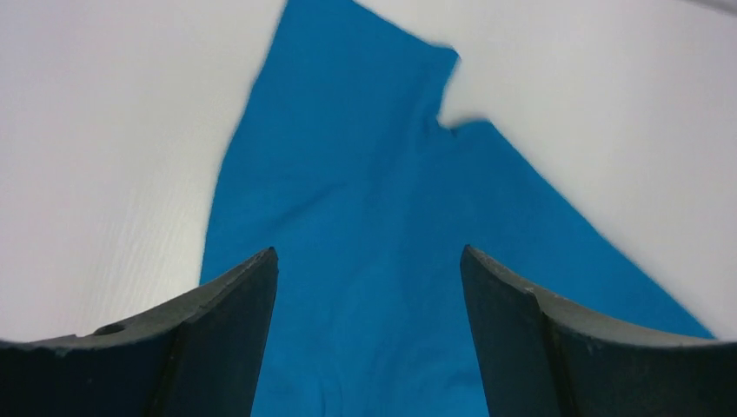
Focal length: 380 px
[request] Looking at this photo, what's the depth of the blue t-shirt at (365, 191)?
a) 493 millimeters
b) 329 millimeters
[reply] b
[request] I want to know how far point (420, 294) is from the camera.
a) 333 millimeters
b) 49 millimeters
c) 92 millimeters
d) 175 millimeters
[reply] a
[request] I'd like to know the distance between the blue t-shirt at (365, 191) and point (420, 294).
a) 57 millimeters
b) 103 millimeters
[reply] b
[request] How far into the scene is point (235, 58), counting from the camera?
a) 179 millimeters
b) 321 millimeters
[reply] b
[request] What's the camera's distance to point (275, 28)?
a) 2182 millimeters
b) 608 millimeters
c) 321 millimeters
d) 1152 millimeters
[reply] c
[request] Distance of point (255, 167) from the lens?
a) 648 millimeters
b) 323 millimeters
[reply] b
